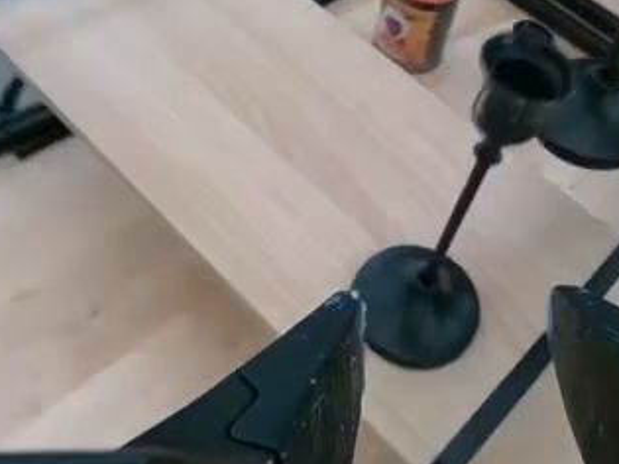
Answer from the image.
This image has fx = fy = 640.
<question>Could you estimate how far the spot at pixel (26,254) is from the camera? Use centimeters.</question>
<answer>49.3 centimeters</answer>
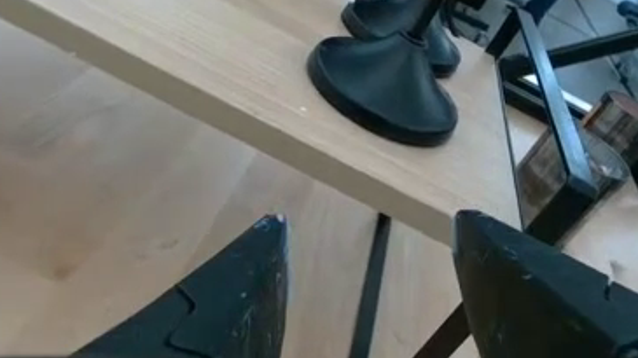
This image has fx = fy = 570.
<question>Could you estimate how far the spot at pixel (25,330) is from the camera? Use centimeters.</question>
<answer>25.6 centimeters</answer>
